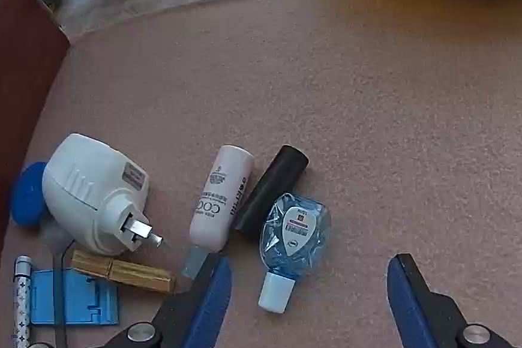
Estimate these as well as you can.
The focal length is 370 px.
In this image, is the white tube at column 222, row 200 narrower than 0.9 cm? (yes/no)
no
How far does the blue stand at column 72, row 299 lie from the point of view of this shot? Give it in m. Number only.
0.180
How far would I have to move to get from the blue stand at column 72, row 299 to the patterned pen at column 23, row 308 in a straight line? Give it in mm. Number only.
43
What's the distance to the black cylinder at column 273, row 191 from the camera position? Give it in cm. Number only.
18.4
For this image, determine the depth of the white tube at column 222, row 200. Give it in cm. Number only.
18.1
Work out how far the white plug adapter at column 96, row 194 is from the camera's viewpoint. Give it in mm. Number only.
160
